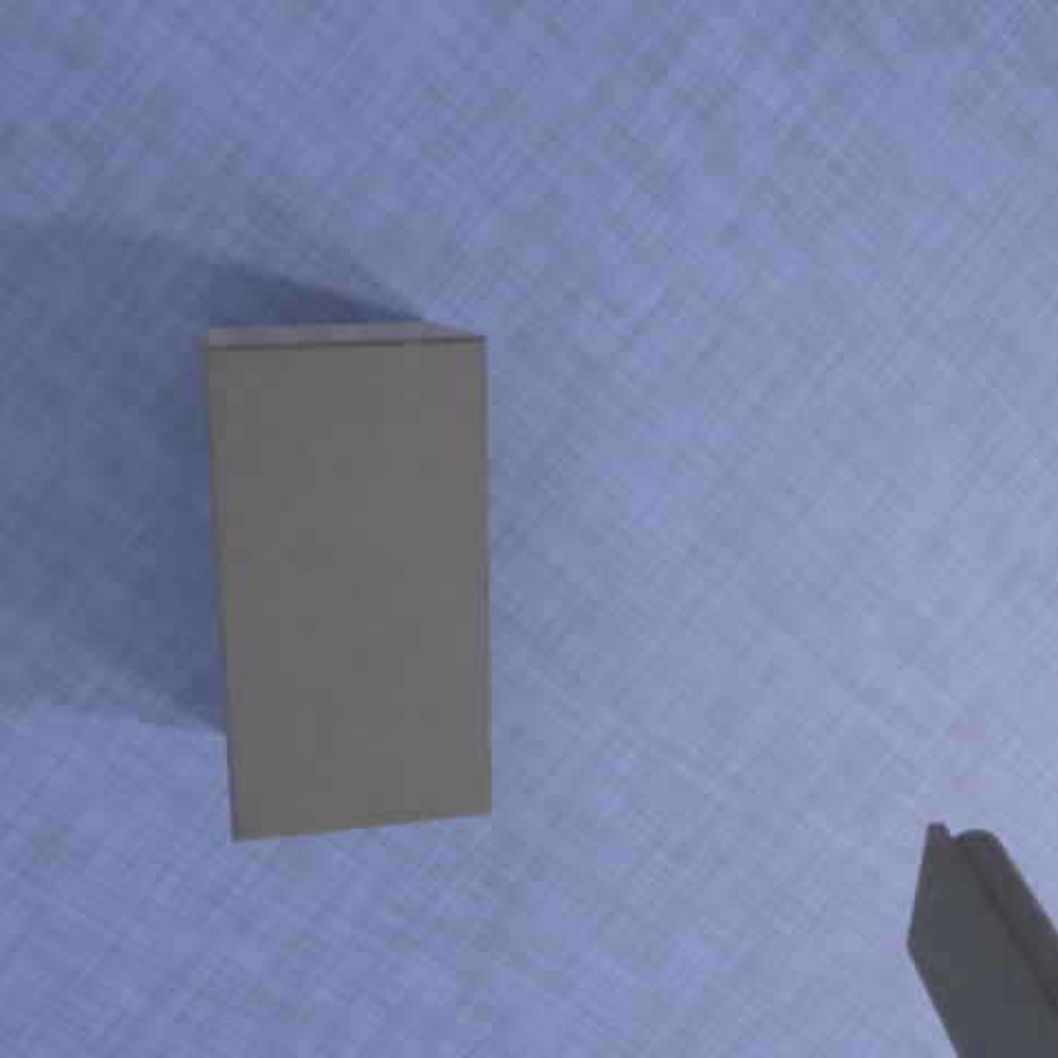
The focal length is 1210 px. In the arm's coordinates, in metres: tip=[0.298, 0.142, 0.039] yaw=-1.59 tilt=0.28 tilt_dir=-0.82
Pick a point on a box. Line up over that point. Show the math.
Box: pixel (351, 574)
Going straight down, the gripper lands at: (290, 649)
Error right in the picture ≈ 0.009 m
Error up in the picture ≈ 0.010 m
Picture right, in the arm's axes = (cos(yaw), sin(yaw)) = (cos(-1.59), sin(-1.59)) = (-0.019, -1.000)
Picture up, in the arm's axes = (-sin(yaw), cos(yaw)) = (1.000, -0.019)
Move = error right × picture right + error up × picture up = 0.009 × (-0.019, -1.000) + 0.010 × (1.000, -0.019) = (0.010, -0.009) m
New position = tip + move = (0.298, 0.142) + (0.010, -0.009) = (0.308, 0.133) m
Length of the move = √(0.010² + (-0.009)²) = 0.013 m
Already lined up (within 0.02 m)? 0.013 < 0.02, so yes
